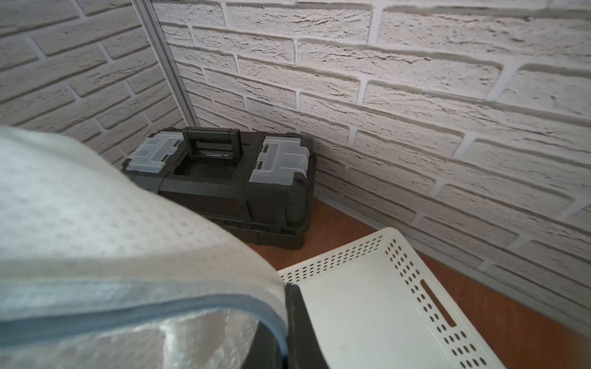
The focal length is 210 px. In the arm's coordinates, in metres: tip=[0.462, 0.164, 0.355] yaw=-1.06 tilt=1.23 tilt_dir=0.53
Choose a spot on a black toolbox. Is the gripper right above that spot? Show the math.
Black toolbox: pixel (241, 177)
Spot straight below the gripper: (298, 367)
Offset right in the image ≈ -0.097 m
Offset up in the image ≈ 0.246 m
Image right, in the arm's axes = (cos(yaw), sin(yaw)) = (cos(-1.06), sin(-1.06)) = (0.489, -0.872)
Image up, in the arm's axes = (-sin(yaw), cos(yaw)) = (0.872, 0.489)
Move = offset right × image right + offset up × image up = -0.097 × (0.489, -0.872) + 0.246 × (0.872, 0.489) = (0.167, 0.205) m
Goal = tip + move = (0.462, 0.164) + (0.167, 0.205) = (0.629, 0.369) m
Length of the move = √(0.167² + 0.205²) = 0.264 m
Lined up (within 0.02 m)? 0.264 ≥ 0.02, so no
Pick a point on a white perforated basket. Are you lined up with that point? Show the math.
White perforated basket: pixel (372, 291)
Spot straight below the gripper: (298, 367)
Offset right in the image ≈ 0.148 m
Offset up in the image ≈ 0.106 m
Image right, in the arm's axes = (cos(yaw), sin(yaw)) = (cos(-1.06), sin(-1.06)) = (0.489, -0.872)
Image up, in the arm's axes = (-sin(yaw), cos(yaw)) = (0.872, 0.489)
Move = offset right × image right + offset up × image up = 0.148 × (0.489, -0.872) + 0.106 × (0.872, 0.489) = (0.165, -0.077) m
Goal = tip + move = (0.462, 0.164) + (0.165, -0.077) = (0.627, 0.087) m
Length of the move = √(0.165² + (-0.077)²) = 0.182 m
Lined up (within 0.02 m)? 0.182 ≥ 0.02, so no
